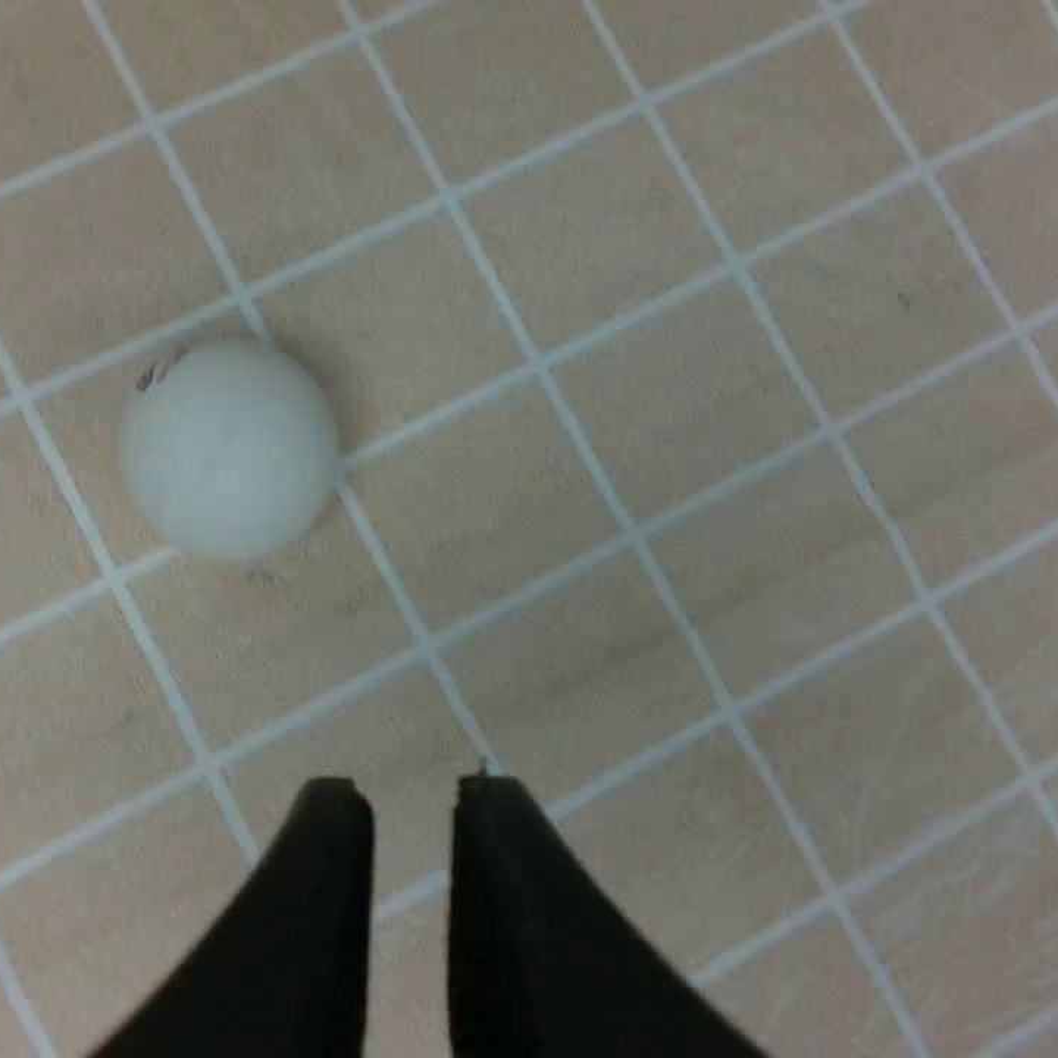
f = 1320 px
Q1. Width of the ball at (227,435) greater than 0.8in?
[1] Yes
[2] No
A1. 1

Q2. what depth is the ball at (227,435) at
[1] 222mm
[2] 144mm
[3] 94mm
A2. 1

